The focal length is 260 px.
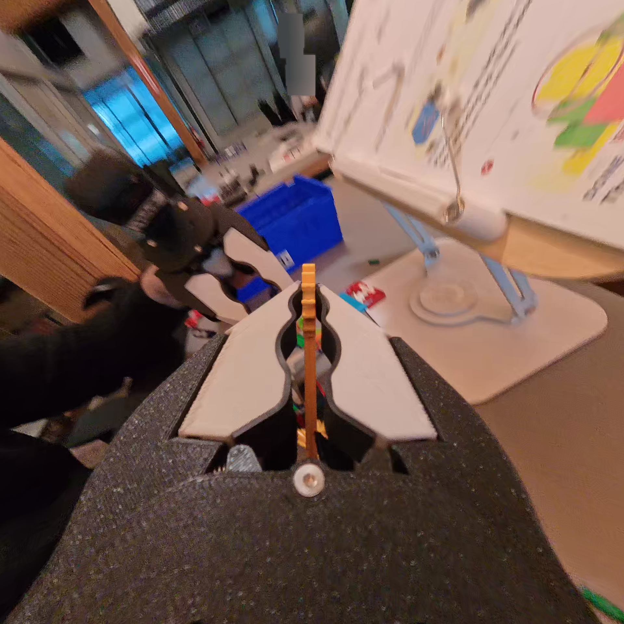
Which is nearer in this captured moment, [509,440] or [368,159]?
[509,440]

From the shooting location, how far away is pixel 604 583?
14.4cm

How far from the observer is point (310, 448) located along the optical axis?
0.410 ft

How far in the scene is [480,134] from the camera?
0.485 ft

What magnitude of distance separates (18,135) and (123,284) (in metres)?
4.290

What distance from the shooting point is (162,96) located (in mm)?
3808

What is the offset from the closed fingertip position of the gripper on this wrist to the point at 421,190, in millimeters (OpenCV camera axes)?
(64, -57, 2)

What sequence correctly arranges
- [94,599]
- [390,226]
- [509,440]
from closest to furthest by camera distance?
1. [94,599]
2. [509,440]
3. [390,226]

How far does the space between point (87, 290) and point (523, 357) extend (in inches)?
36.61

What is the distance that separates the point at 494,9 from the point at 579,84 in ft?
0.290

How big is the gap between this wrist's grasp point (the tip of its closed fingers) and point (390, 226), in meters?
0.390

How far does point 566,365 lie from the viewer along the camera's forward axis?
0.222 metres

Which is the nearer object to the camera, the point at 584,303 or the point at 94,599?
the point at 94,599

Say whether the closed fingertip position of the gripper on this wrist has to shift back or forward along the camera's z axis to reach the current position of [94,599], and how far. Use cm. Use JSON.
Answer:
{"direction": "back", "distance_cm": 11.5}

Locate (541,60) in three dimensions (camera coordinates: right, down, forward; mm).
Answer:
(108, -118, 123)

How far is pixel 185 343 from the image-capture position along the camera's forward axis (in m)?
0.491

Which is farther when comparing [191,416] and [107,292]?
[107,292]

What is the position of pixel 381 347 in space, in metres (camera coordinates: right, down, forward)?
(0.024, 0.012, 0.090)

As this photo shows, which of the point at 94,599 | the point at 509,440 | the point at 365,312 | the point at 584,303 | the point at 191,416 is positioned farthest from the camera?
the point at 365,312

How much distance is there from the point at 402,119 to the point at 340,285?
24.3 cm

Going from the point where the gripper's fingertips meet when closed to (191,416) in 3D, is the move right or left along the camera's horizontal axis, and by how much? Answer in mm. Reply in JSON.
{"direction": "left", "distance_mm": 31}

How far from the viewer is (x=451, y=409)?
70mm

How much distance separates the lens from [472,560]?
0.042 m

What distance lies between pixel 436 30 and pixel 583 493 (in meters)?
0.333

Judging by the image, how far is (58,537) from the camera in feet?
0.954

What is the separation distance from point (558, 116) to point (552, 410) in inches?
8.00

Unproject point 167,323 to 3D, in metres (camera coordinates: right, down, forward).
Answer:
(-0.226, 0.018, 0.409)
